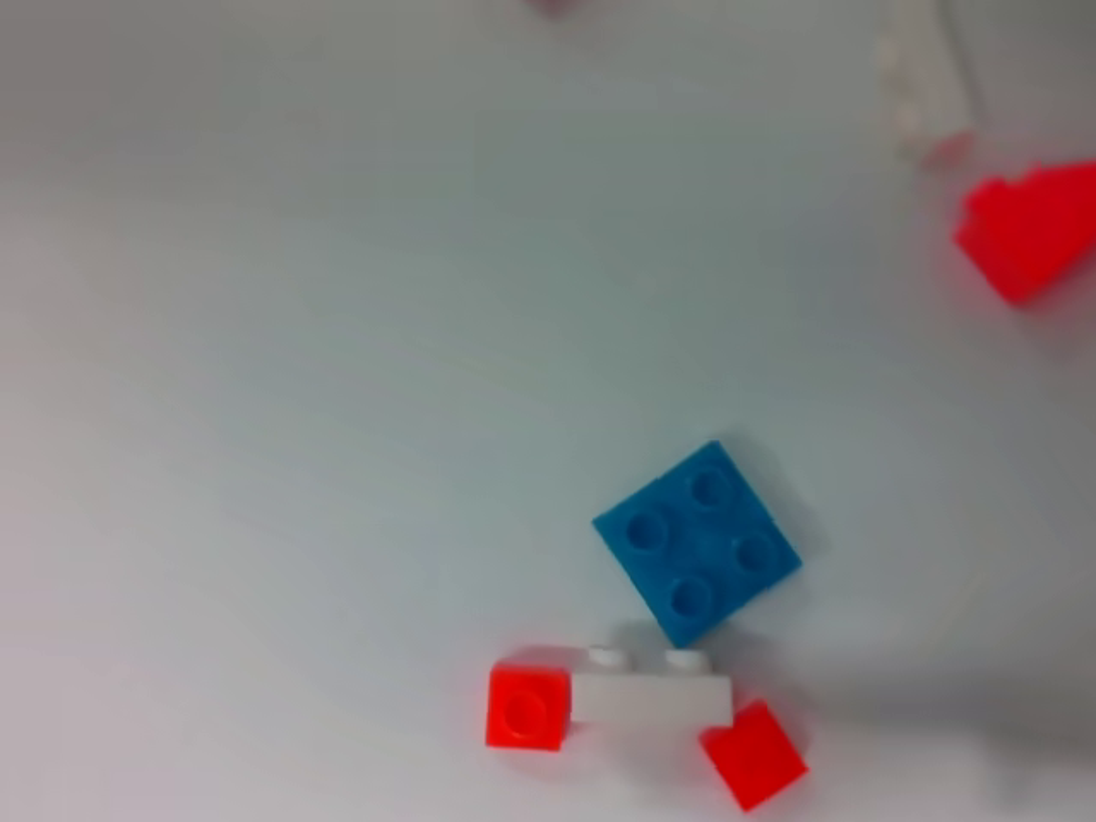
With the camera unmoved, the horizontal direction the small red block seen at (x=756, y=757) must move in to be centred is left.
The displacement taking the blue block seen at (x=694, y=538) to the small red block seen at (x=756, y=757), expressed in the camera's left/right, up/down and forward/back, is 12 mm right, 43 mm down and 0 mm back.
